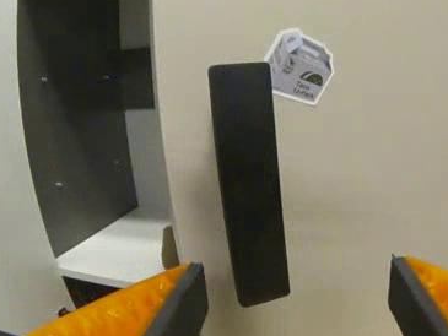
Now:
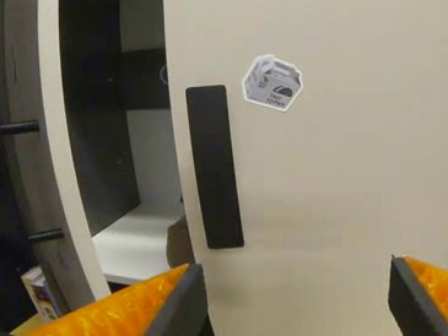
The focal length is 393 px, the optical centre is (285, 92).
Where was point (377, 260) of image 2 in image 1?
[380, 259]
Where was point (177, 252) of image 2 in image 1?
[170, 255]
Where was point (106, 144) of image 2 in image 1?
[101, 144]
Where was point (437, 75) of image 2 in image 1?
out of view
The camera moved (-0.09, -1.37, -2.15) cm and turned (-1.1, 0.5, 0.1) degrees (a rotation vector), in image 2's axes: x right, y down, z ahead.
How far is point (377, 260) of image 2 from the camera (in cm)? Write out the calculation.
Match in image 1: (380, 259)
Lens distortion: too large to triangulate
Estimated depth: about 34.9 cm
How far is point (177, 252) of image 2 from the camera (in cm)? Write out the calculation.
Match in image 1: (170, 255)
Lens distortion: too large to triangulate
Estimated depth: about 43.1 cm
